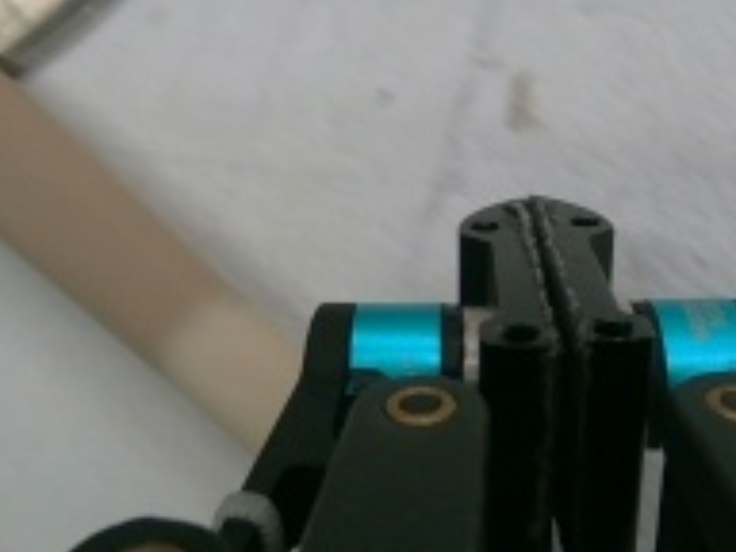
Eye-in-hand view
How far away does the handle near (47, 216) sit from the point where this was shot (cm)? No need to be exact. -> 15 centimeters
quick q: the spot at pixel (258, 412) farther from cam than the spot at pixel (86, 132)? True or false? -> false
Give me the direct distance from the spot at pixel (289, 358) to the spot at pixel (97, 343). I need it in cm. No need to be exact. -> 4 centimeters
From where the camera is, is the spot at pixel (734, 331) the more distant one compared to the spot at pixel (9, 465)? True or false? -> false
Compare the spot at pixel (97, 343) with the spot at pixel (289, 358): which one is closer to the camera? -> the spot at pixel (289, 358)
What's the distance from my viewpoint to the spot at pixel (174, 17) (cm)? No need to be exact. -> 17 centimeters
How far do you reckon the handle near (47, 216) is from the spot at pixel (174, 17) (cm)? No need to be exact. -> 5 centimeters
